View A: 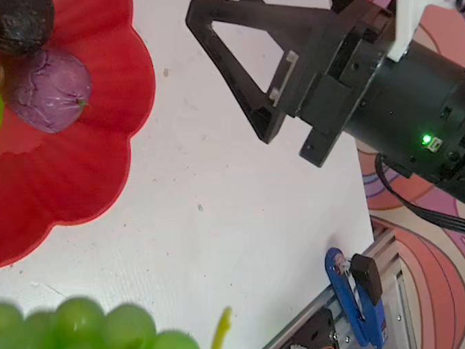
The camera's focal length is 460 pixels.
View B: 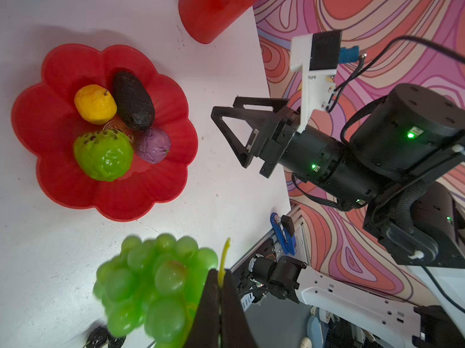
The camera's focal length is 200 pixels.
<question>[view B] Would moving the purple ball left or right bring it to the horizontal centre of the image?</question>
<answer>Right.</answer>
